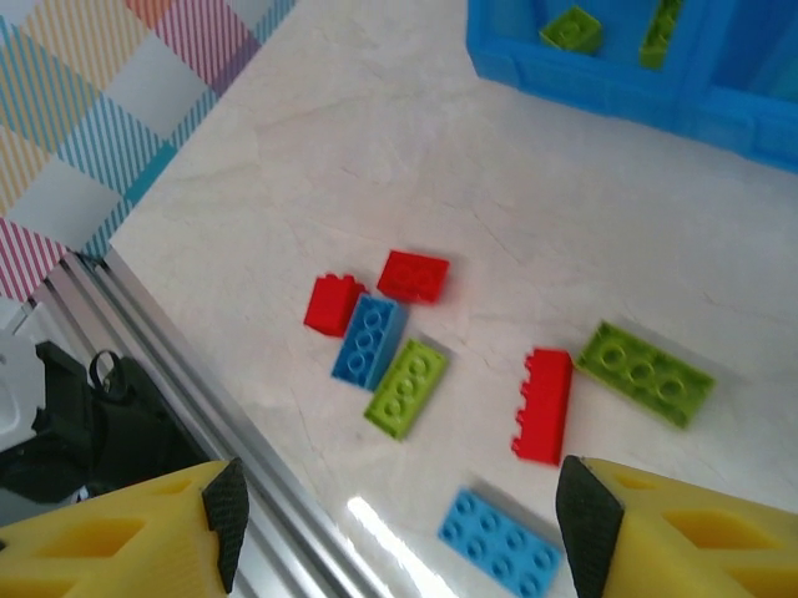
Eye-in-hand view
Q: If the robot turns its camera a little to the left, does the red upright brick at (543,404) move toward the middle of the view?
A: no
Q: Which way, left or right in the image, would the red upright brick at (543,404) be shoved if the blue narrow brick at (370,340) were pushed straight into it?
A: right
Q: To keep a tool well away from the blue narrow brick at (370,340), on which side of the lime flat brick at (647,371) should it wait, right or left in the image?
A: right
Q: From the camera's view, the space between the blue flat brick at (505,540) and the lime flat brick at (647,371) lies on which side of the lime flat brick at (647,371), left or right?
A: left
